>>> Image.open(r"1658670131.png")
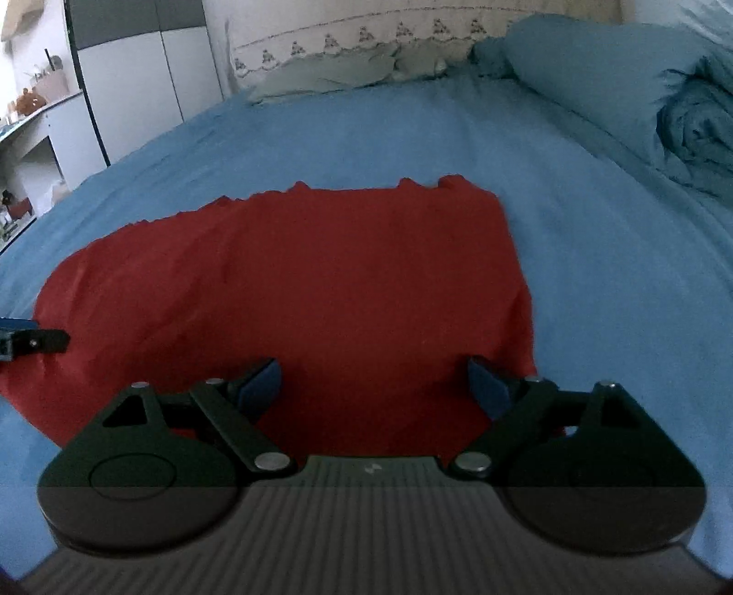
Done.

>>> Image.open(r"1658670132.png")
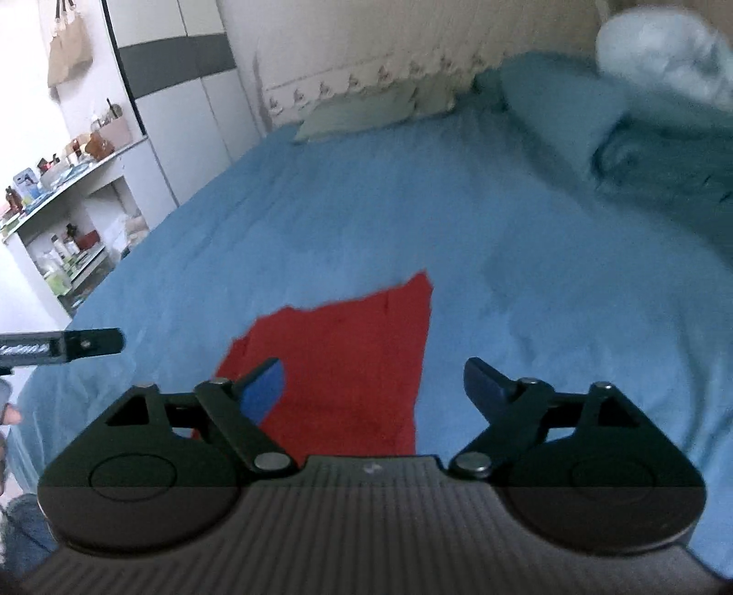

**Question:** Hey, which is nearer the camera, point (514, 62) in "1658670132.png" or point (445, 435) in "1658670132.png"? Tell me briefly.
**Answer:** Point (445, 435) in "1658670132.png" is the nearer one.

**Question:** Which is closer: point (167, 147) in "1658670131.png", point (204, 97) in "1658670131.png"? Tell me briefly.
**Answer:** I'd say point (167, 147) in "1658670131.png".

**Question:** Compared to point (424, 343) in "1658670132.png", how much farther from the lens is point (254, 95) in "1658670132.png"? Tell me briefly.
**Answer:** My estimate is 1.356 meters.

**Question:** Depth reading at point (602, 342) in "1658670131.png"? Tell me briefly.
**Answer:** Somewhere near 0.139 meters.

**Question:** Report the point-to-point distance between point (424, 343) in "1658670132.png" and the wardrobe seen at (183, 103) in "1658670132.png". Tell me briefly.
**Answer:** Somewhere around 1.644 meters.

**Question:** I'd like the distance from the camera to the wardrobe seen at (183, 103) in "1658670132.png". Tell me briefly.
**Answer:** 1.263 meters.

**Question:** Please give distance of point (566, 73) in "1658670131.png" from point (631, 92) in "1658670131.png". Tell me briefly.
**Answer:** That's roughly 0.235 meters.

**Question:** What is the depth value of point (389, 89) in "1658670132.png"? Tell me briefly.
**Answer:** Close to 1.363 meters.

